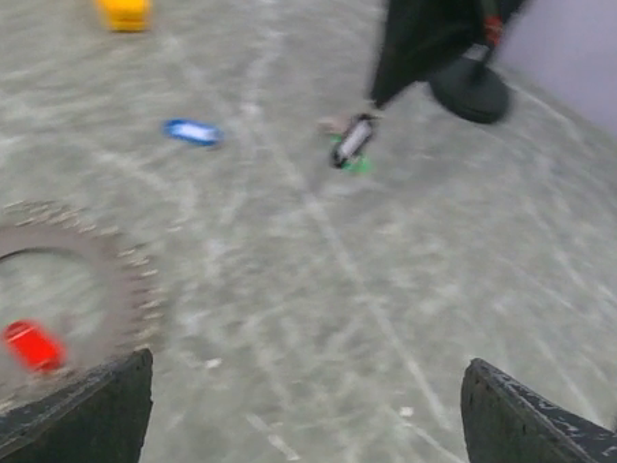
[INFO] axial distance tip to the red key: 5.1 inches.
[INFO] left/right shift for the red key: 7.1 inches left.
